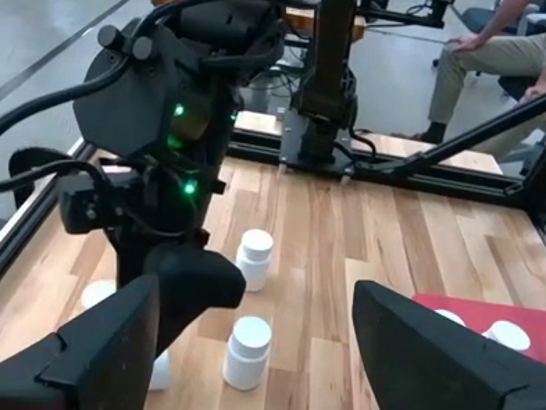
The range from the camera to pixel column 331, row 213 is 70.6 cm.
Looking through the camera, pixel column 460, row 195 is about 80.4 cm away.
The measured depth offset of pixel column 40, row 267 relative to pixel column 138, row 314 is 42.7 cm.
